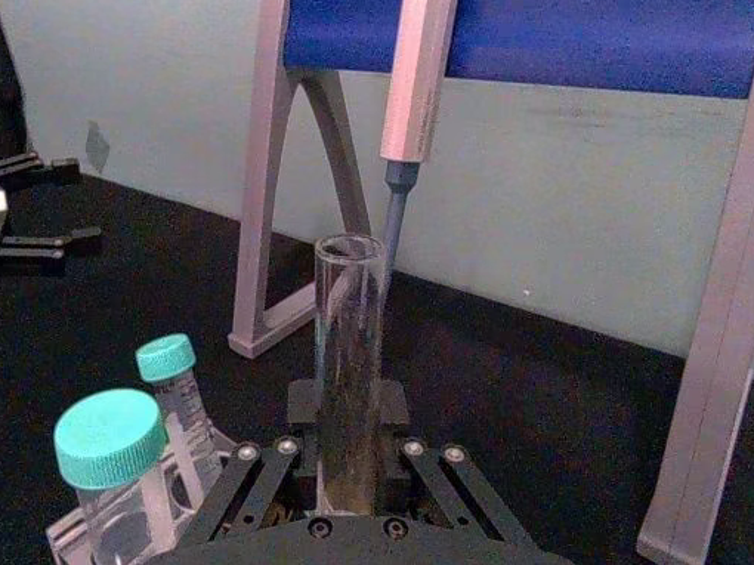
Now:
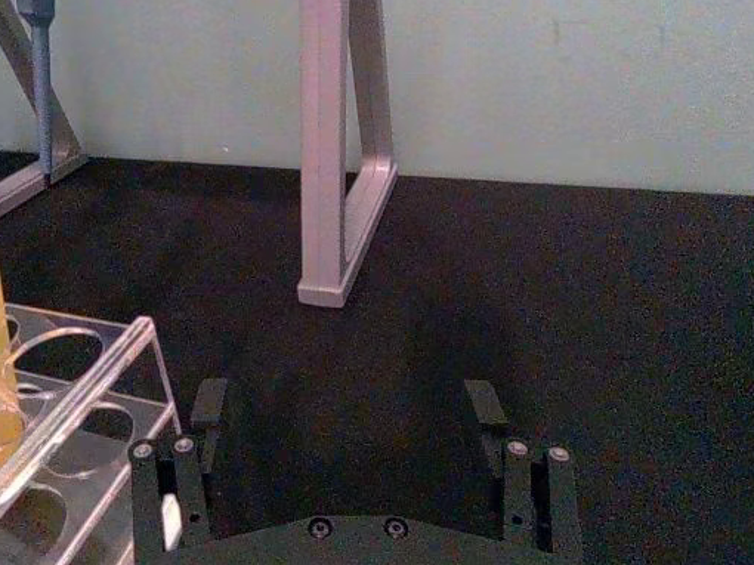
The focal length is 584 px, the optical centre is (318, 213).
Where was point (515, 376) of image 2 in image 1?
out of view
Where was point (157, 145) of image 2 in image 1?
[452, 271]
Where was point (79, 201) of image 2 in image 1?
hidden
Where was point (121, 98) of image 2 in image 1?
[426, 220]
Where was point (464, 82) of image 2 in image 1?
out of view
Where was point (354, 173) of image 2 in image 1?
[683, 359]
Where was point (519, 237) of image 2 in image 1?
out of view
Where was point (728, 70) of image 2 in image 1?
out of view
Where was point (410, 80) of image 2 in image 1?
out of view
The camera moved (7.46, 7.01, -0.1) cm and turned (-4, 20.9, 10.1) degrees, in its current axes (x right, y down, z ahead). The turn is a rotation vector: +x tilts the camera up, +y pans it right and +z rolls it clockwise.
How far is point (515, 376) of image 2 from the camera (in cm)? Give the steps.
Same point in image 1: out of view, so can't triangulate
Estimated depth ≈ 25.9 cm
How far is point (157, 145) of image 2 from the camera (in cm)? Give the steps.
Same point in image 1: (452, 271)
Lens distortion: small
Corrected for the turn = (452, 271) rotated by (4, -20.9, -10.1) degrees = (241, 224)
Disparity in x = 241 - 157 = 84 px
Pixels from centre = 241 - 318 = -77 px
Depth = (focal length · move right - pixels from centre · move ahead) / disparity = (584 · 7.46 - (-77) · (-0.1)) / 84 = (4356.64 - 7.7) / 84 = 4348.94 / 84 = 51.8 cm
